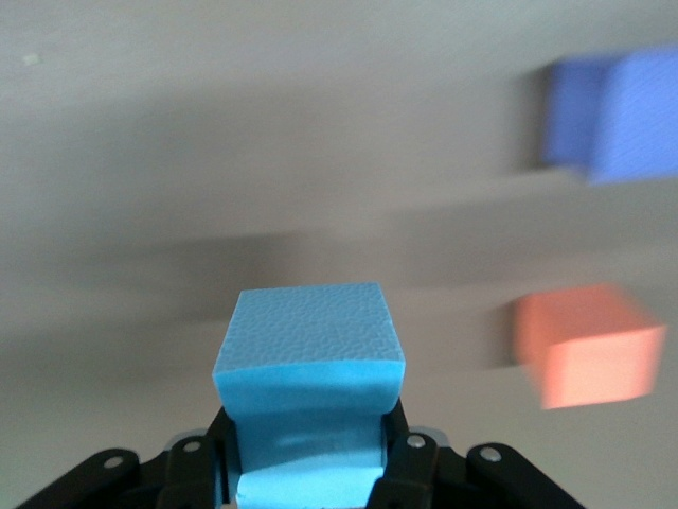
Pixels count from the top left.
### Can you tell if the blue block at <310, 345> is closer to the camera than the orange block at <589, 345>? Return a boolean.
True

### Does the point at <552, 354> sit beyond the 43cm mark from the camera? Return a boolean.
False

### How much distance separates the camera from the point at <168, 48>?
24.0cm.

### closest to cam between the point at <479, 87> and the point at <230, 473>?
The point at <230, 473>.

